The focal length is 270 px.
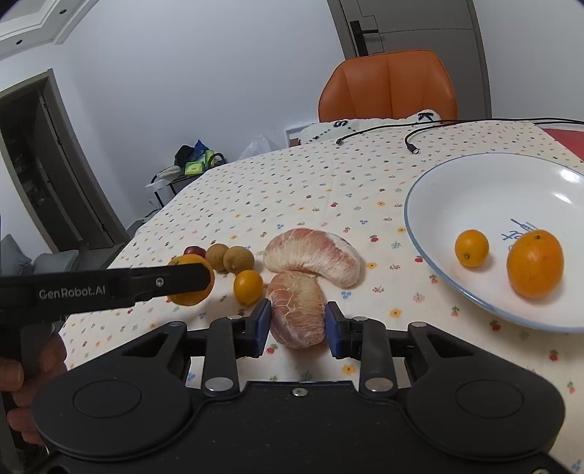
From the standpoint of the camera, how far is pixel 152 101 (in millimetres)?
1660

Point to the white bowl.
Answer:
(475, 190)

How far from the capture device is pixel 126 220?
2.373 m

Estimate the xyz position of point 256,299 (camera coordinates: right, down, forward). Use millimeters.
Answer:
(-33, 43, 199)

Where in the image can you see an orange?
(535, 263)

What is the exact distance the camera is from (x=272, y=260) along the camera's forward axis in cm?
22.3

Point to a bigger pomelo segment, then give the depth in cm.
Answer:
(312, 255), 20.4 cm

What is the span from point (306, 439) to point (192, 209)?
41.1 cm

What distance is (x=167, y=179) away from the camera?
1818 millimetres

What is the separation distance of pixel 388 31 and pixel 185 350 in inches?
66.87

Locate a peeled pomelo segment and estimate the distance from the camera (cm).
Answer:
(298,314), 13.4 cm

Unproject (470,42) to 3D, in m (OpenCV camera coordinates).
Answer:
(0.987, -1.158, 1.027)

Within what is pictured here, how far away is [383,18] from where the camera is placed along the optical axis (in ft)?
3.578

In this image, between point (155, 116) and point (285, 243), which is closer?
point (285, 243)

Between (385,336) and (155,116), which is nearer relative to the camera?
(385,336)

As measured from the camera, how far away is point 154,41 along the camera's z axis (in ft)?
4.440

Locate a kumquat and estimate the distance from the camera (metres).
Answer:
(248, 287), 0.196 metres

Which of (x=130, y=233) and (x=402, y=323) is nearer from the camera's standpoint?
(x=402, y=323)

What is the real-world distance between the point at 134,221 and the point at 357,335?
2936 mm

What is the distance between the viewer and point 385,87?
29.70 inches

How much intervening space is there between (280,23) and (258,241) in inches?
63.29

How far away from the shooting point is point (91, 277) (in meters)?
0.089
